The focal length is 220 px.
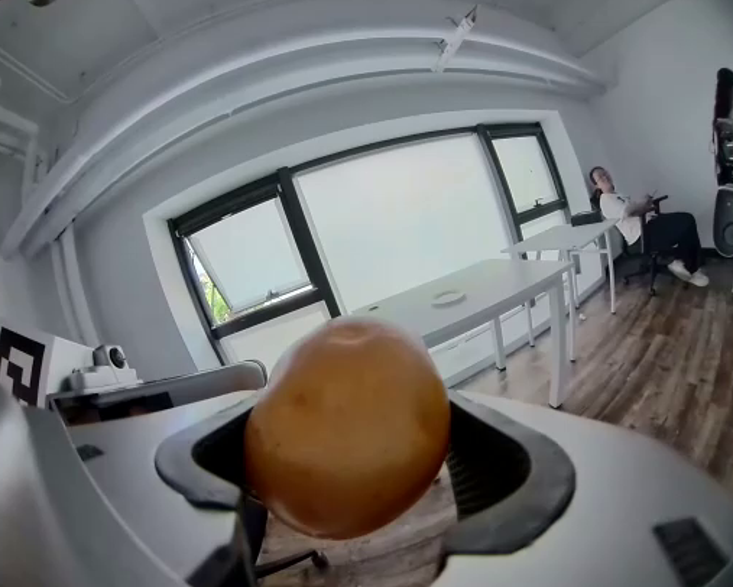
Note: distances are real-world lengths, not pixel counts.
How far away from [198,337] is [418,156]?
2.04m

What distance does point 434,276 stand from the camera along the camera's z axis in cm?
163.6

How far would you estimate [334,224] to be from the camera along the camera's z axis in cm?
145.0

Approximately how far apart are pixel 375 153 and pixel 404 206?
0.44 meters

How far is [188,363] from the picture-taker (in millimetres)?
1062

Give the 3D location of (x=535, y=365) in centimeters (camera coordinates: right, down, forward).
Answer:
(113.0, 48.6, 124.1)

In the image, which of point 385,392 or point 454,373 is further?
point 454,373

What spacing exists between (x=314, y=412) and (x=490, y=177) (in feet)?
6.94

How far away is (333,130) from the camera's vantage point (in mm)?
1038

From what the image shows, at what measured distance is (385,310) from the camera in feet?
3.34

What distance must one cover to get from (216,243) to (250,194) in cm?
47.7

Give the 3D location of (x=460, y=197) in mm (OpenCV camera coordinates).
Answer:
(757, -756, 1584)

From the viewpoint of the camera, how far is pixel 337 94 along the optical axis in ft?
3.28

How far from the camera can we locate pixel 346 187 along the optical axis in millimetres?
1425

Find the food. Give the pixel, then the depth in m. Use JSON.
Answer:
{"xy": [347, 422], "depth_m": 0.064}

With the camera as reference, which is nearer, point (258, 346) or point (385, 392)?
point (385, 392)

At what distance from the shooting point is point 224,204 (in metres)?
1.24

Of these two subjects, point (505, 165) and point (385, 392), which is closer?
point (385, 392)
